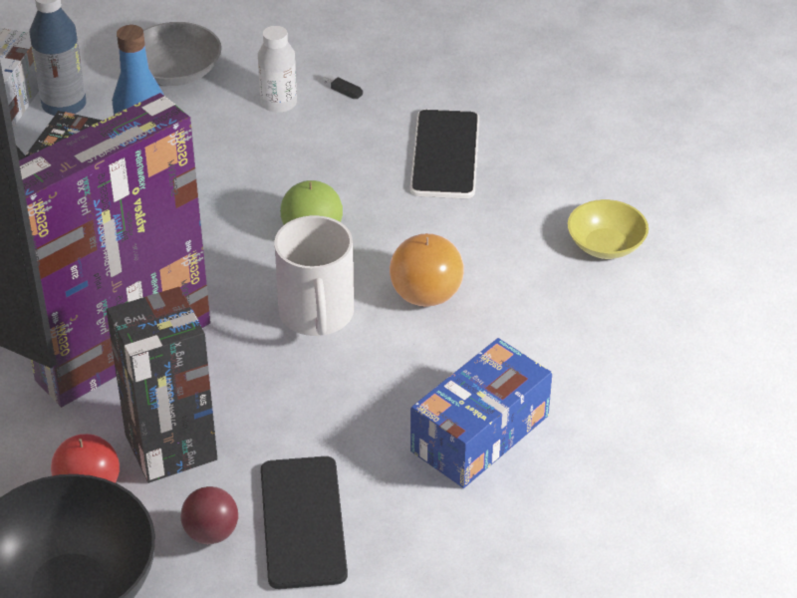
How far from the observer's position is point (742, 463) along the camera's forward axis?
73.91 inches

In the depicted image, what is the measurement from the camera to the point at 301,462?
1866mm

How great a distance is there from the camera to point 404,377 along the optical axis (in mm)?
1964

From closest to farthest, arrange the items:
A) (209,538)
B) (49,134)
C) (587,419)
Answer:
(209,538) < (587,419) < (49,134)

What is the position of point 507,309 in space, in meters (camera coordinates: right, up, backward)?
(0.122, -0.012, -2.039)

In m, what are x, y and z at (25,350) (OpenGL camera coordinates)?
(-0.369, -0.051, -1.802)

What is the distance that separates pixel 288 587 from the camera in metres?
1.759

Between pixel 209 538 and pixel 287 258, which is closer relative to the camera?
pixel 209 538

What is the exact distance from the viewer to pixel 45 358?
1.793 m

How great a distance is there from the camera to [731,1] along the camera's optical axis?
2.468 metres

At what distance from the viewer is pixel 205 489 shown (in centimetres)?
178.0

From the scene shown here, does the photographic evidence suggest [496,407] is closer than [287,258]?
Yes

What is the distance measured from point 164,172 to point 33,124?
19.56 inches

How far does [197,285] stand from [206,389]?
200mm

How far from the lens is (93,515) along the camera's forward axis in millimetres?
1796

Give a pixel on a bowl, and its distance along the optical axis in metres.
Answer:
(180, 52), 2.374 metres

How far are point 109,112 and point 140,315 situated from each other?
0.594 m

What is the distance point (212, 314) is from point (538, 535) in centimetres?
46.6
